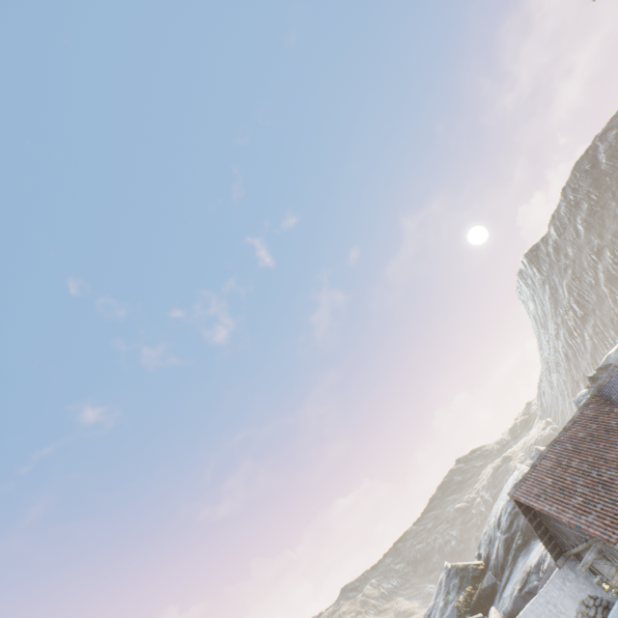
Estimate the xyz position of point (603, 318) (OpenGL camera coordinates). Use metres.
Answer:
(76.20, -2.37, -79.81)

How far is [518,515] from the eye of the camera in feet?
89.8

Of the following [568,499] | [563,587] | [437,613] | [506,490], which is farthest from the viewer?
[506,490]

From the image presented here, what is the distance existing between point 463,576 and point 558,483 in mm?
21777

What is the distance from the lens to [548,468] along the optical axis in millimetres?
14789

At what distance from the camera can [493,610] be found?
22375 mm

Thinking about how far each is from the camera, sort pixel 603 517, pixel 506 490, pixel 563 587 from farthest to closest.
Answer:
pixel 506 490, pixel 563 587, pixel 603 517

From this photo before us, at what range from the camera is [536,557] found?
2162cm

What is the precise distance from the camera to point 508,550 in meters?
26.1

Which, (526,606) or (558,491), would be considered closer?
(558,491)

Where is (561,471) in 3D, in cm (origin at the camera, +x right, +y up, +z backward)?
(1172, -755, -1434)

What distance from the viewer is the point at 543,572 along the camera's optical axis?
1928 cm

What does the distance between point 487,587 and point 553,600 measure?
586 inches

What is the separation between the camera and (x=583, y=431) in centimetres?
1547

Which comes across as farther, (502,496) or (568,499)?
(502,496)

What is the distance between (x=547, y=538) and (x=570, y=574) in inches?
78.0

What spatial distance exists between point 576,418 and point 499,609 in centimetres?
1782

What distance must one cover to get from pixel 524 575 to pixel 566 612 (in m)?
8.97

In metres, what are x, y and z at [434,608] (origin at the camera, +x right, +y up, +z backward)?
(11.52, -27.62, -28.47)

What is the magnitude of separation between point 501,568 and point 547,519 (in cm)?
1745

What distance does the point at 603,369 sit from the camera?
29.2 metres

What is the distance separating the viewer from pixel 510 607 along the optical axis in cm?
2133

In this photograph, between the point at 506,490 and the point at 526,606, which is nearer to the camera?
the point at 526,606
